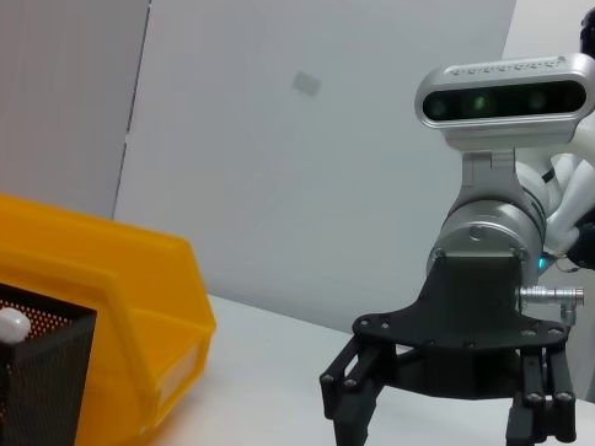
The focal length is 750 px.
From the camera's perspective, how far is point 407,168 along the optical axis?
84.8cm

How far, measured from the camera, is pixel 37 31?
0.675 metres

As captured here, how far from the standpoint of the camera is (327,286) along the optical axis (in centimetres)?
88.1

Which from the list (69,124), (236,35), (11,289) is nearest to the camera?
(11,289)

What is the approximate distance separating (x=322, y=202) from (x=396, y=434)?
33.8 cm

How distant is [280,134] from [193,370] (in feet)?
1.298

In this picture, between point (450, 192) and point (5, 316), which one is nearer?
point (5, 316)

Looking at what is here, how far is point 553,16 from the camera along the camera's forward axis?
2.415 metres

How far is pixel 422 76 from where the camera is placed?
32.78 inches

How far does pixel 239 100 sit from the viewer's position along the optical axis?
87.1 cm

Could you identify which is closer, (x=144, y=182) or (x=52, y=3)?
(x=52, y=3)

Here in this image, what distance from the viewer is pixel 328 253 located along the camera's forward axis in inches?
34.45

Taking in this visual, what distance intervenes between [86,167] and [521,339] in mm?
598

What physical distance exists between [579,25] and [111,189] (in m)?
1.963

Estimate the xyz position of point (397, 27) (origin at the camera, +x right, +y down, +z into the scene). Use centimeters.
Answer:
(11.0, -21.5, 83.0)

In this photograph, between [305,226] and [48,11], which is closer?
[48,11]

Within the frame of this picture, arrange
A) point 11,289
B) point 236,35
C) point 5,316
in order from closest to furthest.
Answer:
point 5,316 → point 11,289 → point 236,35

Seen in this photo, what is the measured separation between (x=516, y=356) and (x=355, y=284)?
536mm

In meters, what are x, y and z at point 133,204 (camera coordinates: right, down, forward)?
(-0.199, -0.022, 0.907)

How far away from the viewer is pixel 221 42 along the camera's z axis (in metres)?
0.866

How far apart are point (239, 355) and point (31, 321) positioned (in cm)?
31.7

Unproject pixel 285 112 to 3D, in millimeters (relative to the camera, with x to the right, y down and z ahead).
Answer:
(-13, -128, 863)

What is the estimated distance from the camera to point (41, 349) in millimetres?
341
